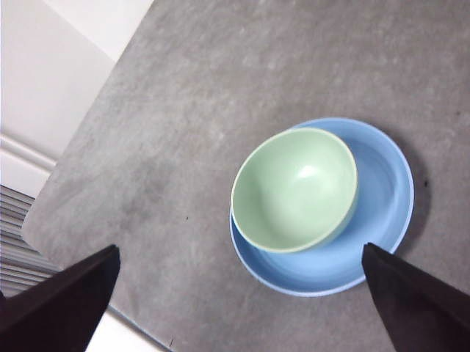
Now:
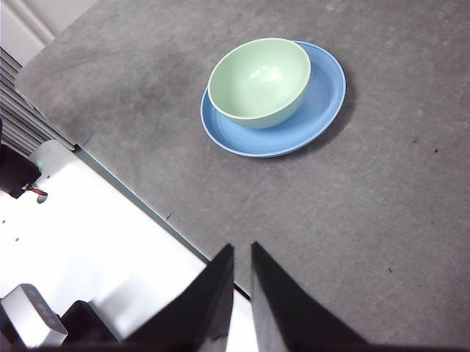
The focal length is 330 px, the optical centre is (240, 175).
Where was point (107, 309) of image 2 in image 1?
out of view
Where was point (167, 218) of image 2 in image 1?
[170, 345]
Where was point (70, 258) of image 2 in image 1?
out of view
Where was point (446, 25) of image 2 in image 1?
[389, 40]
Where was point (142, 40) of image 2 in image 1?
[117, 157]
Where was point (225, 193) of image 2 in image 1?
[220, 299]
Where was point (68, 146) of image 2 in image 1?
hidden
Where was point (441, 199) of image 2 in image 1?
[450, 243]
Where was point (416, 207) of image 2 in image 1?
[425, 260]
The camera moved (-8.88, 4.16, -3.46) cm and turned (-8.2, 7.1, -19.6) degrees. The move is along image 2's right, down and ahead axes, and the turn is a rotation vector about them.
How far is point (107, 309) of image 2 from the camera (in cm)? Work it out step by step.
Same point in image 1: out of view, so can't triangulate
Depth ≈ 39.5 cm
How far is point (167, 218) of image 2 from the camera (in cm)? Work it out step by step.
Same point in image 1: (170, 345)
Lens distortion: small
Without the rotation = (170, 345) rotated by (8.2, -7.1, 19.6) degrees = (86, 257)
Shift in x = 86 − 167 = -81 px
Pixels from centre = 86 − 240 = -154 px
Depth = (focal length × move right − pixels from centre × move ahead) ÷ shift = (330 × (-8.88) − (-154) × (-3.46)) ÷ (-81) = (-2930.4 − 532.84) ÷ (-81) = -3463.24 ÷ (-81) = 42.8 cm
